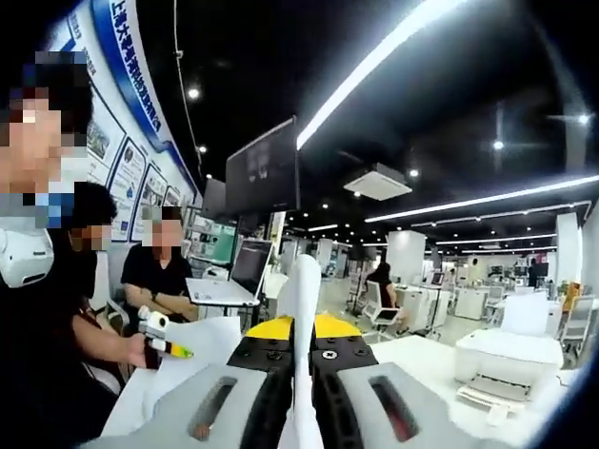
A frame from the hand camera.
Question: Find the depth of the spot at (171, 185). A rough figure will do.
Answer: 10 ft

Question: Depth comparison between the spot at (389, 115) and the spot at (373, 283): which is farther?
Answer: the spot at (373, 283)

Question: What distance separates the spot at (394, 357) from the spot at (373, 283)? A rough figure will do.
Answer: 7 ft

Question: the camera and the spot at (158, 146) more than 4 ft apart?
Answer: yes

Question: Please tell me whether the spot at (333, 165) or the spot at (348, 224) is farther from the camera.
Answer: the spot at (348, 224)

Question: The spot at (394, 357) closer than 0.8 ft to the lens?
Answer: no

